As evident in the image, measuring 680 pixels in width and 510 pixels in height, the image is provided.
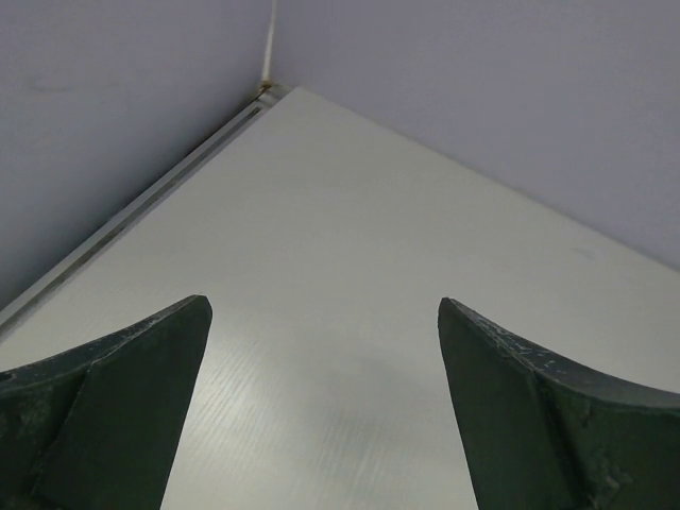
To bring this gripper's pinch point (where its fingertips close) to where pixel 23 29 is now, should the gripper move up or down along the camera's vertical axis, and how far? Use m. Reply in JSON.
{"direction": "up", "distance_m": 0.180}

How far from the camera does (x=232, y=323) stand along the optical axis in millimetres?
389

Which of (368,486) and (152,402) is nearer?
(152,402)

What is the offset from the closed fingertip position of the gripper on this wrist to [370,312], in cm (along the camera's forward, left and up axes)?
(28.6, -3.2, -3.9)

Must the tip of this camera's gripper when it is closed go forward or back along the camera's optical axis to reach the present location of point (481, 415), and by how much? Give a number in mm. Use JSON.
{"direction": "back", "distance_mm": 46}

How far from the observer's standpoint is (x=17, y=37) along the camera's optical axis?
11.39 inches

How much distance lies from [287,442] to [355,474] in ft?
0.199

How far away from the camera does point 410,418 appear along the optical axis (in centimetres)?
37.6

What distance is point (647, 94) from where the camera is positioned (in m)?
0.491

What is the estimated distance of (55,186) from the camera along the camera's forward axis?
0.381m

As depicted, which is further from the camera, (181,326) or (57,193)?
(57,193)

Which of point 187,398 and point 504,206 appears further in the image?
point 504,206

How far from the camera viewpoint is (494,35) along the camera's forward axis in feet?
1.681

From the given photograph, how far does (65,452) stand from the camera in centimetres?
7.3

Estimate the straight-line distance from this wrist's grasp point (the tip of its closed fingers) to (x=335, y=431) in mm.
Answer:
240

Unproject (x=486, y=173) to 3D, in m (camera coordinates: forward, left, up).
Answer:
(0.643, -0.229, 0.130)

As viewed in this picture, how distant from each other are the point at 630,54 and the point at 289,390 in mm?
526

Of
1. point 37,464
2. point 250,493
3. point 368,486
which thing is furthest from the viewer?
point 368,486

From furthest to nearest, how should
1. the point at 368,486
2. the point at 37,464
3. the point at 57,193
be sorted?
1. the point at 57,193
2. the point at 368,486
3. the point at 37,464

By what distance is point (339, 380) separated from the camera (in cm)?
38.1

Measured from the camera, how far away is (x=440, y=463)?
35.7 cm

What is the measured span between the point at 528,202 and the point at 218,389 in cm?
51.9

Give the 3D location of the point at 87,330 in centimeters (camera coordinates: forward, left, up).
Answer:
(35.1, 21.4, -6.2)

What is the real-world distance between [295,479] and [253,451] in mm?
40

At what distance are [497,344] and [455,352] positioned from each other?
3.0 centimetres

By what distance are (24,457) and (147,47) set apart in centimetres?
43.9

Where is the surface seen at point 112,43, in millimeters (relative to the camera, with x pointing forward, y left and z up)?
(364, 200, 190)
